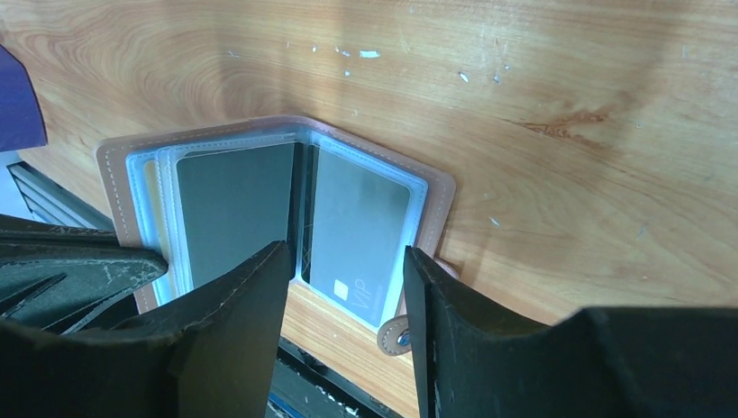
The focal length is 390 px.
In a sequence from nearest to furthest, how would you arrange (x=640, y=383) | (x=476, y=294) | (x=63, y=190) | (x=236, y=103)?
1. (x=640, y=383)
2. (x=476, y=294)
3. (x=236, y=103)
4. (x=63, y=190)

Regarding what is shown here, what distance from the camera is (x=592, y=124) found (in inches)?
4.51

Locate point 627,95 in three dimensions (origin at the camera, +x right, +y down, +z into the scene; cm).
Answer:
(7.1, -3.1, 10.7)

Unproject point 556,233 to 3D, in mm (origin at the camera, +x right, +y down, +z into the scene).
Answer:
(65, 9, 136)

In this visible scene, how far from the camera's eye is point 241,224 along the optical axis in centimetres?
17.8

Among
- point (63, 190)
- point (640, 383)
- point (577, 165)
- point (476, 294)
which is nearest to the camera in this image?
point (640, 383)

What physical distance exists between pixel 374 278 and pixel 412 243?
0.105 feet

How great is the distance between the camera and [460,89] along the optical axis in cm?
13.2

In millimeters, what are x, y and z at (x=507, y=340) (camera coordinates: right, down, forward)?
(16, 15, 45)

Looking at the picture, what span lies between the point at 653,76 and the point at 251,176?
0.144 meters

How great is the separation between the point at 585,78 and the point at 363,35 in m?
0.076

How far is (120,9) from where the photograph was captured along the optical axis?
0.220 metres

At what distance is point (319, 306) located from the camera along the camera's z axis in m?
0.241

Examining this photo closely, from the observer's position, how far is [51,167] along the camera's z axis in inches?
16.67

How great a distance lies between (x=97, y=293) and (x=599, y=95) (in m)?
0.199

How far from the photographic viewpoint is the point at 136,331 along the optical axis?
6.9 centimetres

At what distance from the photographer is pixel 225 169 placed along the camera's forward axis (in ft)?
0.521

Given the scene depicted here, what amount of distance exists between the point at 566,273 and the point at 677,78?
0.070 meters

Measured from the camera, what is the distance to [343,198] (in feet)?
0.586

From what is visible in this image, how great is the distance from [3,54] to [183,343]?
0.440 meters

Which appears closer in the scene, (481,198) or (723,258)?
(723,258)

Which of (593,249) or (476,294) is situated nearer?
(476,294)
